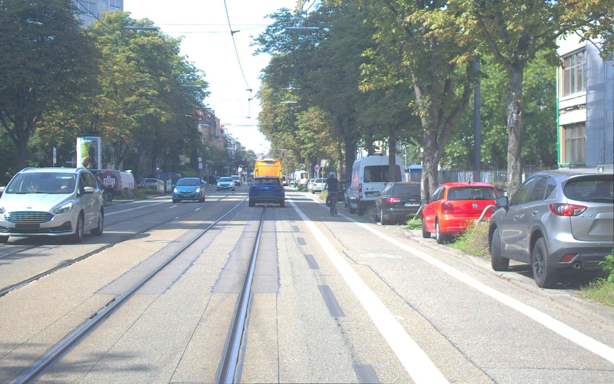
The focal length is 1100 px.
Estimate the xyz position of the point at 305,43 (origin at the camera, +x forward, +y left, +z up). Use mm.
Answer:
(60837, -43, 7963)

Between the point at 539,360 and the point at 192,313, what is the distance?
4.03 m

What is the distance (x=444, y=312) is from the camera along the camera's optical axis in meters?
12.2

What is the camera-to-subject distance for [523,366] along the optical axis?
889 cm

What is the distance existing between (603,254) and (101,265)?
7.71 m

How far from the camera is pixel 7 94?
53743 mm

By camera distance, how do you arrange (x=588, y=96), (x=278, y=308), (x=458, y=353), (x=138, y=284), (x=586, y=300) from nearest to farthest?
(x=458, y=353), (x=278, y=308), (x=586, y=300), (x=138, y=284), (x=588, y=96)

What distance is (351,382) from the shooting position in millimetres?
7970

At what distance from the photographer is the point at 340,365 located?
862cm

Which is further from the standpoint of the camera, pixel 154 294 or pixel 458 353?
pixel 154 294

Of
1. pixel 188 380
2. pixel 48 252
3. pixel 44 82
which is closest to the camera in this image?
pixel 188 380

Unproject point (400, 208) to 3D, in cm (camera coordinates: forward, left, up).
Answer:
(3543, -310, -65)

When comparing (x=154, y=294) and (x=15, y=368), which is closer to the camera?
(x=15, y=368)

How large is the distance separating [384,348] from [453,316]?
2522 mm

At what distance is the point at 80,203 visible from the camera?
2394 centimetres

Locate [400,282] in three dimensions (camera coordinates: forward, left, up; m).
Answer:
(15.62, -1.36, -1.33)

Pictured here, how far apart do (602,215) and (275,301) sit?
4824mm

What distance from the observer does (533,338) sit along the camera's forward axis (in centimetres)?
1029

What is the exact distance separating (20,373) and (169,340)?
196 centimetres

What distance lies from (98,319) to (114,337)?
1.29 metres

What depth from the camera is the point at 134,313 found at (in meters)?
11.6

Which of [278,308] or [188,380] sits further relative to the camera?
[278,308]

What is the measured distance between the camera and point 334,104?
2467 inches
